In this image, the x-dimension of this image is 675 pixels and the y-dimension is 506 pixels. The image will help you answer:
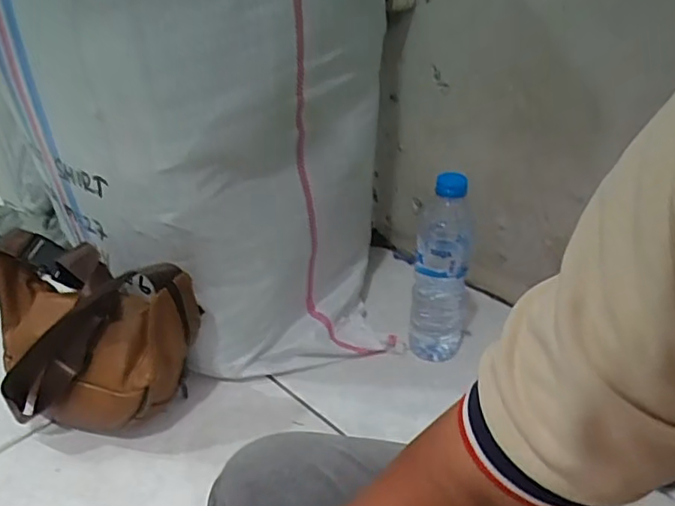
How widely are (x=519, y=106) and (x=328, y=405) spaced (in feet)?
1.340

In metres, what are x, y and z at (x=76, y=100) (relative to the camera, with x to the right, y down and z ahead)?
(-0.242, -0.141, 0.517)

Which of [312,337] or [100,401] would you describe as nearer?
[100,401]

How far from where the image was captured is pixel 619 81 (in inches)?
22.54

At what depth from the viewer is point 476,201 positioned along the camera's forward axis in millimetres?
777

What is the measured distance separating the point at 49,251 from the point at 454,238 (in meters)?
0.473

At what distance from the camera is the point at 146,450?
1.959ft

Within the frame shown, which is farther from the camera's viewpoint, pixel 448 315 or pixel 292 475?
pixel 448 315

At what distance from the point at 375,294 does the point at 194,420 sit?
30.9cm

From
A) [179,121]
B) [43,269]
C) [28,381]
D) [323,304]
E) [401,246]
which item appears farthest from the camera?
[401,246]

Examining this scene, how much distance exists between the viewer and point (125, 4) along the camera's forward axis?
0.459 m

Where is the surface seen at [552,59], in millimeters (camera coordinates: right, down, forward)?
(222, -200, 603)

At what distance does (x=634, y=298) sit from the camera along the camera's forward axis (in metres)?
0.211

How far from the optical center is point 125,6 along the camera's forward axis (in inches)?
18.07

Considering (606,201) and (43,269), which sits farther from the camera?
(43,269)

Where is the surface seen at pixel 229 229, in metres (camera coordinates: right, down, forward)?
(-0.115, -0.025, 0.602)

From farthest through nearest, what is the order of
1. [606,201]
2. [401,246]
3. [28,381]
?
[401,246]
[28,381]
[606,201]

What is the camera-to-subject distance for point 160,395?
1.934ft

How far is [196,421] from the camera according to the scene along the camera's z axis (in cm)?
62.2

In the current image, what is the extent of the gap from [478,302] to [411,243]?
14.7 centimetres

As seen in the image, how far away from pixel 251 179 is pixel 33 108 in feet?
0.854

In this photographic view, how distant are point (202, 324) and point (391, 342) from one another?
0.825 feet

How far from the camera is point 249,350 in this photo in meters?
0.674
